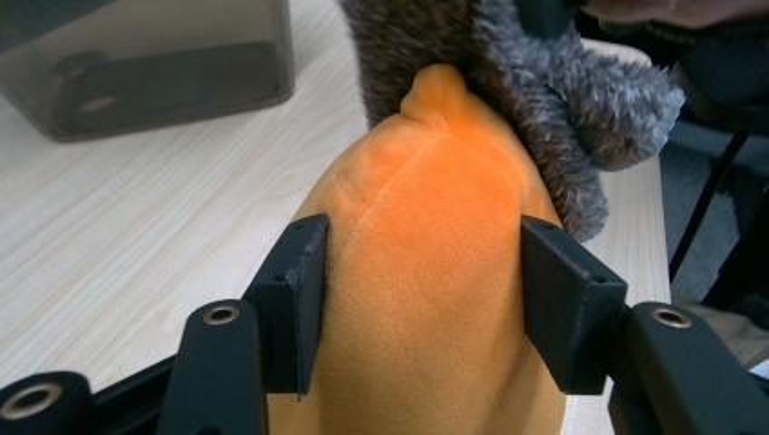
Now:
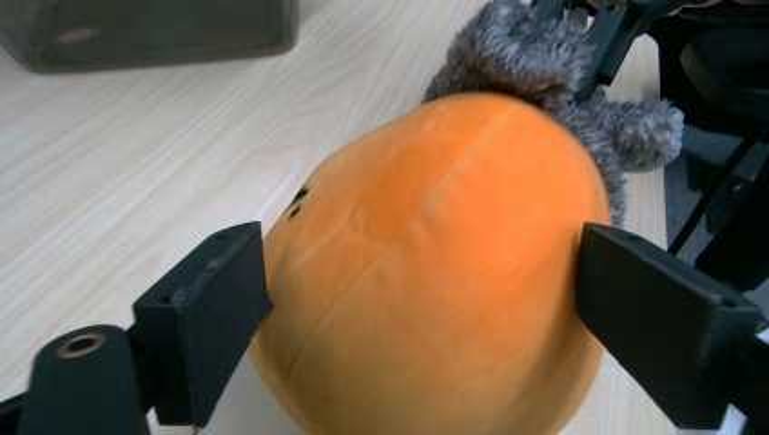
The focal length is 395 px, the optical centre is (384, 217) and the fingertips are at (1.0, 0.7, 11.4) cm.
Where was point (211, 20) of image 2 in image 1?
[213, 80]
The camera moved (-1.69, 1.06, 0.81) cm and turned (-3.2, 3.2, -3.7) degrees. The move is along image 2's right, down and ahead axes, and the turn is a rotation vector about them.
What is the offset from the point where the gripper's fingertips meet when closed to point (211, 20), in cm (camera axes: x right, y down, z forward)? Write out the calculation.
Same point in image 1: (213, 80)
Lens distortion: small
With the camera's turn undone = (213, 80) rotated by (3.2, -3.2, 3.7) degrees = (192, 39)
Disparity in x = 192 − 211 = -19 px
Pixels from centre = 192 − 384 = -192 px
Depth = (focal length × move right − pixels from centre × move ahead) ÷ disparity = (395 × (-1.69) − (-192) × 0.81) ÷ (-19) = (-667.55 − (-155.52)) ÷ (-19) = -512.03 ÷ (-19) = 26.9 cm
Right of the camera ≈ -11.9 cm
Down from the camera ≈ -13.6 cm
From the fingertips = (right, down, depth) − fingertips = (-11.9, -13.6, 26.9) − (1.0, 0.7, 11.4) = (-12.9, -14.3, 15.5) cm
Between the fingers? no
